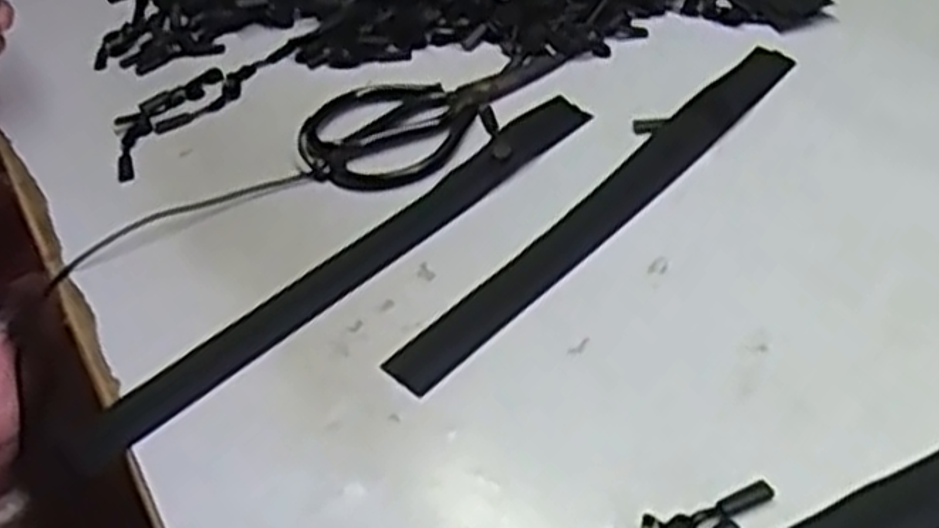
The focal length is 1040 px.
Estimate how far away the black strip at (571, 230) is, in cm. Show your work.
Edge pixels: (405, 387), (767, 49)
True span ≈ 28.7 cm
Span in pixels = √((767 - 405)² + (387 - 49)²) = 495 px
Distance = focal length · true span / span in pixels = 1040 · 28.7 / 495 = 60.3 cm
